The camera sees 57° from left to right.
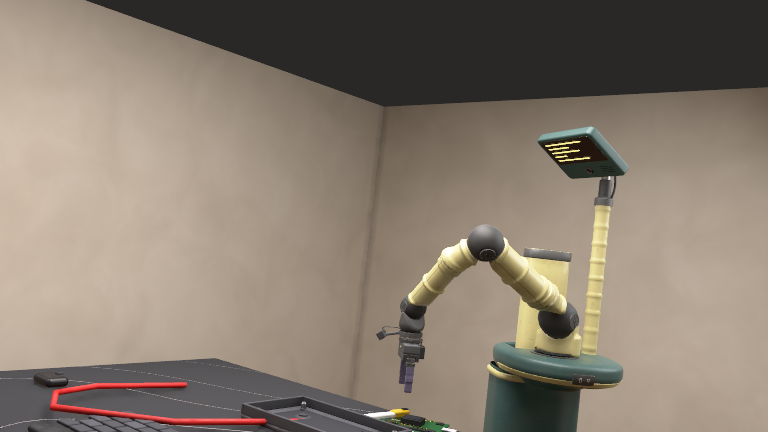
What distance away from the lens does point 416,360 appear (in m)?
2.003

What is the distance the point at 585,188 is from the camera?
3.983 metres

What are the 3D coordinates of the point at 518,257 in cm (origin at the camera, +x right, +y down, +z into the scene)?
(36.4, 11.2, 192.4)

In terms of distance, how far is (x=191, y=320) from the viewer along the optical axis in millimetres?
3845

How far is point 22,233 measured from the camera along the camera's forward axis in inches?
123.26

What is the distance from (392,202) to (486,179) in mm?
744

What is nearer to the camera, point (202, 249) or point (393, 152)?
point (202, 249)

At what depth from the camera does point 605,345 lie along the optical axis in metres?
3.818

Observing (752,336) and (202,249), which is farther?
(202,249)

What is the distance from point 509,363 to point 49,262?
7.296ft

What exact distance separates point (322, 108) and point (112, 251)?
1.647 m

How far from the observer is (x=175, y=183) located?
3.717m

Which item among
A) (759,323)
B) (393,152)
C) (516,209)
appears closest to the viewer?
(759,323)

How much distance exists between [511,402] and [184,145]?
234.8cm

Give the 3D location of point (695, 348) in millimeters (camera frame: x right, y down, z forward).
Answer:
(1548, 659, 3532)

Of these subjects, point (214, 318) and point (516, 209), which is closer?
point (214, 318)

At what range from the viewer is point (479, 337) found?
14.139 ft

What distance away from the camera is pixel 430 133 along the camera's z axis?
4.705 m

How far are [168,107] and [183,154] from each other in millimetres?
255

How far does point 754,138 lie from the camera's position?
346.3cm

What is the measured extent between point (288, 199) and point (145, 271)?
1.035 meters

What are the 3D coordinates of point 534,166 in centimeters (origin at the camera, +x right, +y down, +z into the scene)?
(88.9, -29.2, 419.8)

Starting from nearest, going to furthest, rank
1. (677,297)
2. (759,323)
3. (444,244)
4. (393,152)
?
(759,323) < (677,297) < (444,244) < (393,152)
